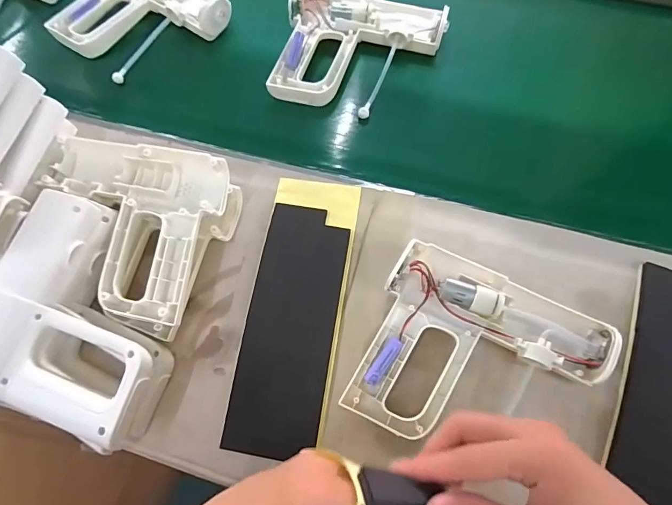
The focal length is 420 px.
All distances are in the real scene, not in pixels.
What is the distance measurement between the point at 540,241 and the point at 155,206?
1.421ft

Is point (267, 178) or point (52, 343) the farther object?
point (267, 178)

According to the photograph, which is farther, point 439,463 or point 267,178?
point 267,178

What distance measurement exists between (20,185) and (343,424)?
420 mm

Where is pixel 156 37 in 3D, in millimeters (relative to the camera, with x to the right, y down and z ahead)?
(-254, -305, 587)

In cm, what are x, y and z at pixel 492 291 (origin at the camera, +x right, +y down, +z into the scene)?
(15.2, 3.8, 40.6)

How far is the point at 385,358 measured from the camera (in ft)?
1.326

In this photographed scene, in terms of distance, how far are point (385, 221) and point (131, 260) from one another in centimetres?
28.2

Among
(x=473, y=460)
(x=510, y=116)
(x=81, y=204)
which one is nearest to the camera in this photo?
(x=473, y=460)

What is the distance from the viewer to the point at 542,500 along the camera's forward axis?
0.217 m

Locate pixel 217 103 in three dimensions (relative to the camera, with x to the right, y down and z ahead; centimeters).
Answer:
(-19.7, -24.6, 68.7)

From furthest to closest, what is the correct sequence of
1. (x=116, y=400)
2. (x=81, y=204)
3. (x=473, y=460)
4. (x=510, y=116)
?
(x=510, y=116) → (x=81, y=204) → (x=116, y=400) → (x=473, y=460)

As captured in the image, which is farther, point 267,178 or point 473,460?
point 267,178

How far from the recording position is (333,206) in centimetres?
48.4

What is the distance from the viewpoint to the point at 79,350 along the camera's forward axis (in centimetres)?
43.9

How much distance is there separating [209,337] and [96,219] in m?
0.166

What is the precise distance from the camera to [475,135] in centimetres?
105.5

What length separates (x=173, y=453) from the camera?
40.2 centimetres

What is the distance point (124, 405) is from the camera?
1.130ft

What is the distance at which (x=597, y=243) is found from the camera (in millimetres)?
465

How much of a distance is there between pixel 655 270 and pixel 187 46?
0.687 metres

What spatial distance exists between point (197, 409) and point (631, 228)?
65.24 inches

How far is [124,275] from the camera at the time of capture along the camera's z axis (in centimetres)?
43.7
